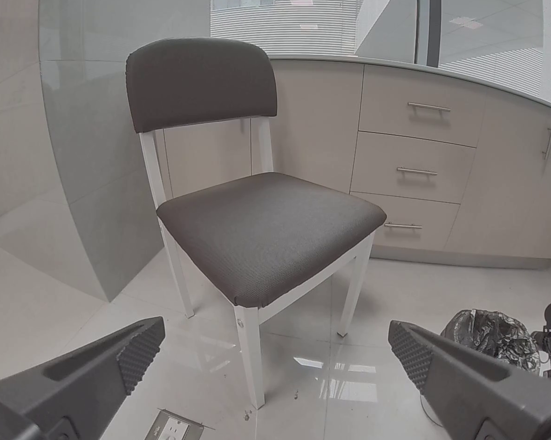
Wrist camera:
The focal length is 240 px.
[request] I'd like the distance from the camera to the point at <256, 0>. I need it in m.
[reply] 1.027
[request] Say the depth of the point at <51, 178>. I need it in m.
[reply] 0.524
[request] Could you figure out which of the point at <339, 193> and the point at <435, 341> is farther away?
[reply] point at <339, 193>
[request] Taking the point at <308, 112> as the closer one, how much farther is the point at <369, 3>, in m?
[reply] 0.161
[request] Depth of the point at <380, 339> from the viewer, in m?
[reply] 0.693
